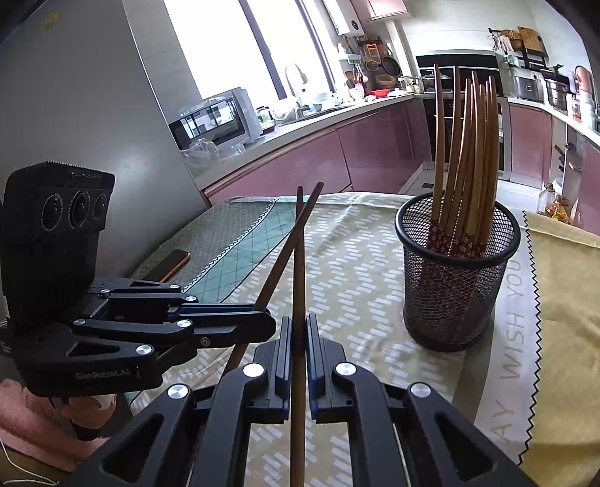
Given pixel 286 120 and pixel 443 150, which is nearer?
pixel 443 150

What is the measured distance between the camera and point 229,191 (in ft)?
2.398

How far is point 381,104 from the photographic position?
4.432ft

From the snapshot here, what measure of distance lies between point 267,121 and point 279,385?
5.048 feet

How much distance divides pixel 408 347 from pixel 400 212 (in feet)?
0.351

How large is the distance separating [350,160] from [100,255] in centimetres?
114.6

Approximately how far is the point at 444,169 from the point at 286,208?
0.309 meters

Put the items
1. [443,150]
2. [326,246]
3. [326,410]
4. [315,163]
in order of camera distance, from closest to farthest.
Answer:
[326,410]
[443,150]
[326,246]
[315,163]

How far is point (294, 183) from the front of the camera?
93.2cm

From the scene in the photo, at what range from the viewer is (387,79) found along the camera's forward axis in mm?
2055

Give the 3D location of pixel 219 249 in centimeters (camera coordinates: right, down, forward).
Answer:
(-14.2, 0.9, 41.1)

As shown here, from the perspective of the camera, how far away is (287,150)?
2.860 ft

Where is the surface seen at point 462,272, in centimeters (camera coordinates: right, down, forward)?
(8.9, 1.4, 11.1)

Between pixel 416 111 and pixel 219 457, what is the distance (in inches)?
96.04

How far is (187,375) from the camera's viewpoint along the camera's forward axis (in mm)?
206

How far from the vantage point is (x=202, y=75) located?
113.0 cm

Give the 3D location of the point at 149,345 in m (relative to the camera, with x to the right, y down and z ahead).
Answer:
(-0.062, 0.041, 0.079)

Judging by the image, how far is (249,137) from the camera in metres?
0.902

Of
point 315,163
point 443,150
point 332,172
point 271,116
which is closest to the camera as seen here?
point 443,150

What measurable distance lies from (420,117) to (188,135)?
78.37 inches

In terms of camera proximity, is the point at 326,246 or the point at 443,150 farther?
the point at 326,246

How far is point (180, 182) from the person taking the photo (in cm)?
53.9

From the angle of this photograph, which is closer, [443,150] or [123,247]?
[443,150]
